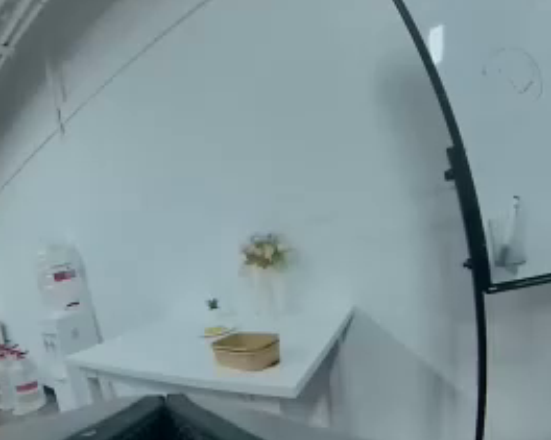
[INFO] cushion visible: NO
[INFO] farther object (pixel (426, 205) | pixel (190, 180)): pixel (190, 180)
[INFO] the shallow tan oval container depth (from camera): 713 millimeters
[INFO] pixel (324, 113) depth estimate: 1171 millimeters
